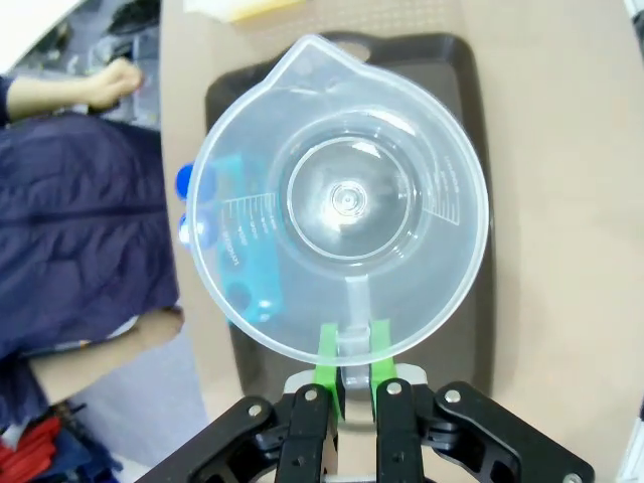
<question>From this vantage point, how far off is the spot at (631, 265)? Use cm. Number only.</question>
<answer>29.4</answer>
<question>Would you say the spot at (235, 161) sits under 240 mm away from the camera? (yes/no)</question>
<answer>yes</answer>
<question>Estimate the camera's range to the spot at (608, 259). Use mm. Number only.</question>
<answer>303</answer>
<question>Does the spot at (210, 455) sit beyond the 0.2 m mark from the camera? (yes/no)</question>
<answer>no</answer>
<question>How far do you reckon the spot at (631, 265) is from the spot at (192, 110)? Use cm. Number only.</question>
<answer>54.3</answer>
